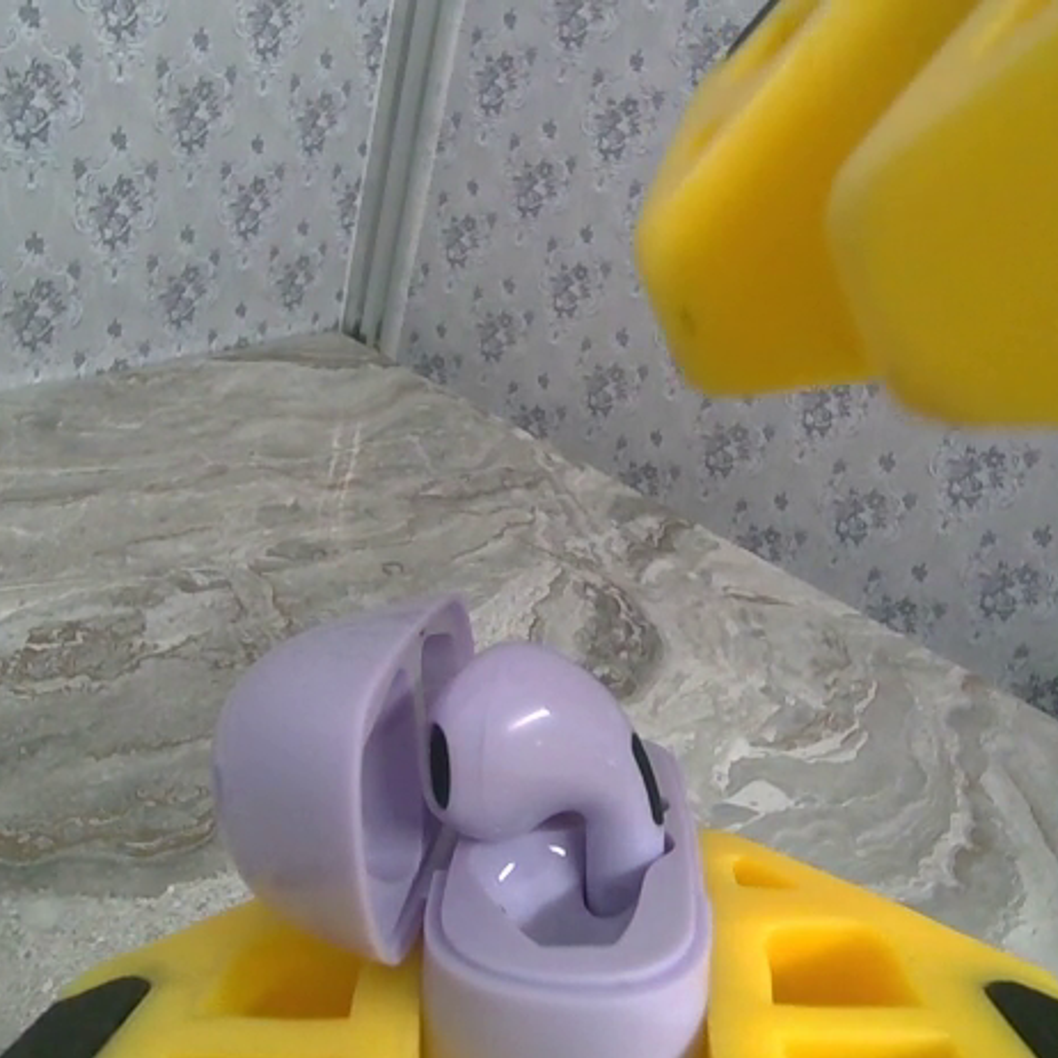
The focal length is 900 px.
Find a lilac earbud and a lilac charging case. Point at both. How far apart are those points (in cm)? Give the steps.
Lilac earbud: at (530, 743), depth ~ 6.7 cm
Lilac charging case: at (550, 997), depth ~ 5.4 cm
Gap in the image plane ~ 1.3 cm
Depth gap = 6.7 - 5.4 = 1.3 cm
Straight-line distance = sqrt(gap in the image plane**2 + depth gap**2) = sqrt(1.3**2 + 1.3**2) = 1.8 cm
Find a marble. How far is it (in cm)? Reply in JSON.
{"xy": [51, 571], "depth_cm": 43.6}
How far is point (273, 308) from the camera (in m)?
0.764
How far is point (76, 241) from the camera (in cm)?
58.7
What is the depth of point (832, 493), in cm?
68.8
